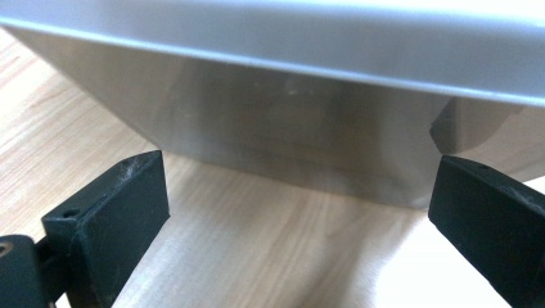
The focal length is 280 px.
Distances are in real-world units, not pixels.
Distance (the point at (147, 223), the point at (202, 162)): 0.099 m
the point at (476, 204) z-depth: 0.072 m
shallower of the point at (202, 162) and the point at (148, 261): the point at (148, 261)
camera depth of the point at (147, 223): 0.076 m
